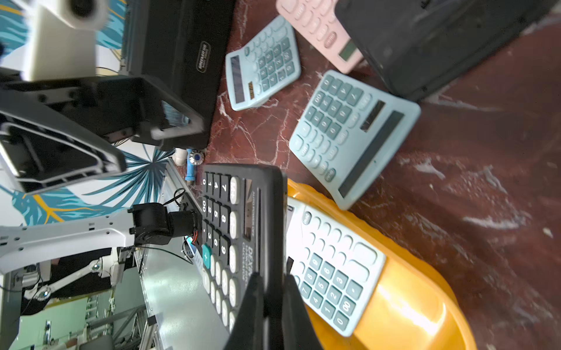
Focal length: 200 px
**Question:** So which is further, point (327,227) or point (232,188)?
A. point (327,227) B. point (232,188)
**Answer:** A. point (327,227)

**Question:** How far off is the teal calculator at (346,131) from whoever took this picture?
A. 23.5 centimeters B. 43.6 centimeters
**Answer:** A. 23.5 centimeters

**Question:** Estimate the true distance between the teal calculator at (346,131) and point (285,298).
A. 13.1 centimeters B. 20.0 centimeters
**Answer:** B. 20.0 centimeters

**Question:** In this picture, how far from the camera is point (321,24)?
A. 25.3 centimeters B. 38.7 centimeters C. 59.2 centimeters
**Answer:** A. 25.3 centimeters

